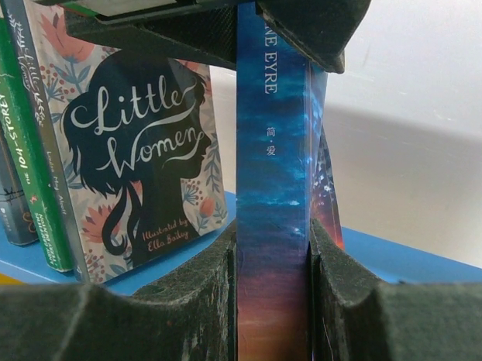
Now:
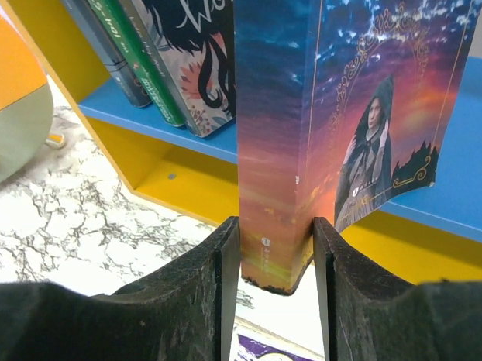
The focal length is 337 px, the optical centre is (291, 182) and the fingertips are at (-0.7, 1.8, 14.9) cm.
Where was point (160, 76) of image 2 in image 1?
[61, 213]
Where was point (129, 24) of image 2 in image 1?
[44, 158]
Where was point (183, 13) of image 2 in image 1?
[107, 158]
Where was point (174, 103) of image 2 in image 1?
[67, 244]
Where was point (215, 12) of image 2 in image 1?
[140, 162]
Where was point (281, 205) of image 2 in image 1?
out of view
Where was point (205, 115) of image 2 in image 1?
[102, 262]
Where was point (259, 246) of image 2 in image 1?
out of view
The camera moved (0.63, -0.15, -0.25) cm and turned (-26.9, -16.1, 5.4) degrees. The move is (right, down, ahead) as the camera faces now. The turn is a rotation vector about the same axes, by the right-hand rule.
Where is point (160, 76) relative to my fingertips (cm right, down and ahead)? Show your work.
Match in image 1: (61, 213)
Lens distortion: small
With the camera's turn undone = (61, 213) rotated by (26.9, 16.1, -5.4) degrees = (169, 71)
Disparity in x = 169 − 160 = 9 px, too small to triangulate
Depth by eye ≈ 24.2 cm
Right of the camera = (x − centre x) × depth / focal length = (160 − 291) × 24.2 / 337 = -9.4 cm
Down from the camera = (y − centre y) × depth / focal length = (76 − 182) × 24.2 / 337 = -7.6 cm
From the fingertips = (right, down, depth) − fingertips = (-9.4, -7.6, 24.2) − (-0.7, 1.8, 14.9) = (-8.7, -9.4, 9.3) cm
Is that point where the fingertips would close? no
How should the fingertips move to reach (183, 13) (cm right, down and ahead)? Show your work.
Match in image 1: (107, 158)
Lens distortion: small
With the camera's turn undone = (107, 158) rotated by (26.9, 16.1, -5.4) degrees = (192, 7)
Disparity in x = 192 − 183 = 9 px, too small to triangulate
Depth by eye ≈ 22.4 cm
Right of the camera = (x − centre x) × depth / focal length = (183 − 291) × 22.4 / 337 = -7.2 cm
Down from the camera = (y − centre y) × depth / focal length = (13 − 182) × 22.4 / 337 = -11.2 cm
From the fingertips = (right, down, depth) − fingertips = (-7.2, -11.2, 22.4) − (-0.7, 1.8, 14.9) = (-6.5, -13.0, 7.5) cm
Is that point where the fingertips would close? no
